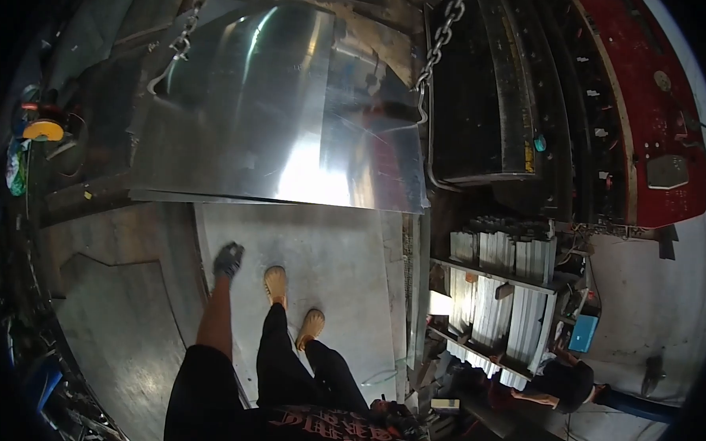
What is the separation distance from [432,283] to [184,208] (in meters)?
1.662

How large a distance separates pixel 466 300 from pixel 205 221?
166.6cm

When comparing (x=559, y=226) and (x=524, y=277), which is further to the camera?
(x=559, y=226)

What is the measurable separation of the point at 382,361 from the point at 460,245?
987 mm

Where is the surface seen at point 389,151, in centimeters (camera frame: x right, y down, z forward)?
(16.6, -31.4, 106.3)

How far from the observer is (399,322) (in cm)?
160.6

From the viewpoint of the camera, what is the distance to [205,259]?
1.113 m

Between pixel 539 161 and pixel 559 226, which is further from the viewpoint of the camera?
pixel 559 226

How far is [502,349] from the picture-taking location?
43.70 inches

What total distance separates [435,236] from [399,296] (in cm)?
50.3

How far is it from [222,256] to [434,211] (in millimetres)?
1481

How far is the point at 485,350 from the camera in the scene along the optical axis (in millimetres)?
1227

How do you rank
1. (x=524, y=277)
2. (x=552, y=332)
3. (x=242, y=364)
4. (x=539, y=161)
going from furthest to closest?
1. (x=552, y=332)
2. (x=242, y=364)
3. (x=524, y=277)
4. (x=539, y=161)

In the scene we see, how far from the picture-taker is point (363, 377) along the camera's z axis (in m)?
1.498

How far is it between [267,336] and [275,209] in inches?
24.87

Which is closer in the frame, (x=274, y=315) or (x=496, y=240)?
(x=274, y=315)

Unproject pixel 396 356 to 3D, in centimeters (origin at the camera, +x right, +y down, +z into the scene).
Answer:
(32.3, 103.2, 161.6)

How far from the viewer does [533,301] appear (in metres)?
0.950

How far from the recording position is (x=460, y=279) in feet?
5.034

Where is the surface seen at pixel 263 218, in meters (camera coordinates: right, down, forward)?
(-0.463, -0.010, 1.195)

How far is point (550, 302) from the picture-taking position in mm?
818

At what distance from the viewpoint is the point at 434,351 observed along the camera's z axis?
1836mm

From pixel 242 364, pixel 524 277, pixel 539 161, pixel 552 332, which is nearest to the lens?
pixel 539 161
